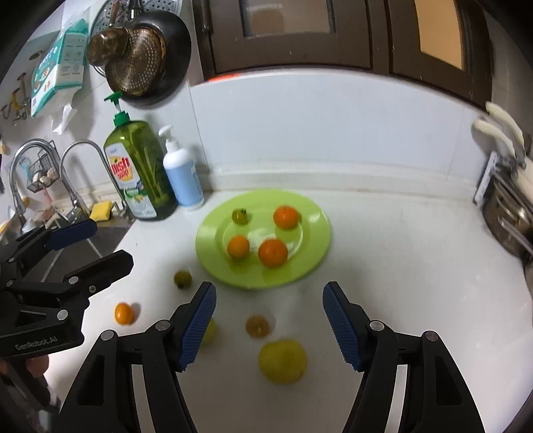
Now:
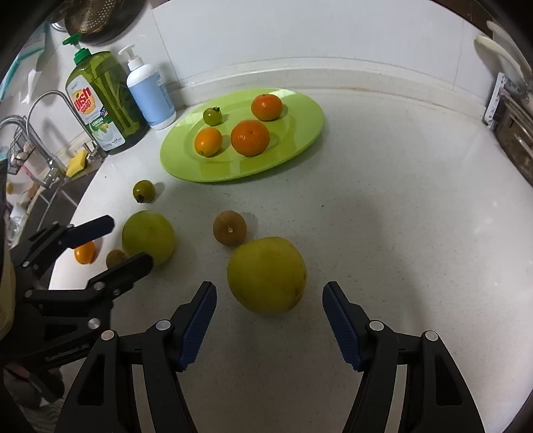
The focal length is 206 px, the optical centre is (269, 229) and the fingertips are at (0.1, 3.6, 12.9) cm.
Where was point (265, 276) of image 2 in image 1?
[284, 365]
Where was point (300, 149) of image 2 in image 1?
[310, 266]
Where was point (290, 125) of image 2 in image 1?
[304, 235]
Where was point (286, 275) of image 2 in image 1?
[296, 363]
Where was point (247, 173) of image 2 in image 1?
[270, 285]
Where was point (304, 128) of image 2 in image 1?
[315, 241]
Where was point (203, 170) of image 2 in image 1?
[234, 274]
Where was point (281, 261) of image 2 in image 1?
[295, 357]
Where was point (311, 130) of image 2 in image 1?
[320, 246]
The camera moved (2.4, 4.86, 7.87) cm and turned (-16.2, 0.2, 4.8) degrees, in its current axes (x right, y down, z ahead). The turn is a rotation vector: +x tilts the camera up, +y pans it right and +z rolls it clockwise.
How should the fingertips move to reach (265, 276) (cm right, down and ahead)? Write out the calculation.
In image 1: (284, 365)
Lens distortion: too large to triangulate
Depth ≈ 10.9 cm
Right of the camera = (x − centre x) × depth / focal length = (265 − 269) × 10.9 / 206 = -0.2 cm
Down from the camera = (y − centre y) × depth / focal length = (276 − 229) × 10.9 / 206 = 2.5 cm
Offset = (right, down, depth) − fingertips = (-0.2, 2.5, 10.9) − (0.1, 3.6, 12.9) = (-0.3, -1.1, -2.0) cm
Between the fingers? maybe
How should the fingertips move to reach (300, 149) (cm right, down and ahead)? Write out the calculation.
In image 1: (310, 266)
Lens distortion: too large to triangulate
Depth ≈ 19.1 cm
Right of the camera ≈ 3.1 cm
Down from the camera ≈ -7.9 cm
Offset = (right, down, depth) − fingertips = (3.1, -7.9, 19.1) − (0.1, 3.6, 12.9) = (3.0, -11.5, 6.2) cm
Between the fingers? no
